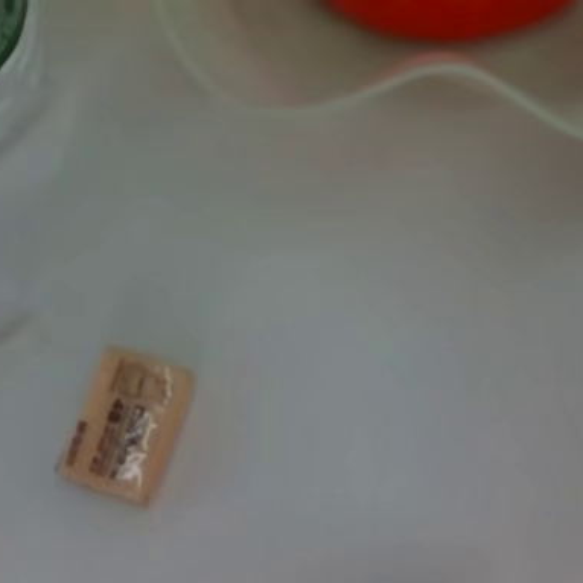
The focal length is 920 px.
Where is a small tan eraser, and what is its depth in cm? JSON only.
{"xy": [127, 430], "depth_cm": 20.5}
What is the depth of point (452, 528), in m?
0.204
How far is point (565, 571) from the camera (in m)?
0.200
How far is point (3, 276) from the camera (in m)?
0.229
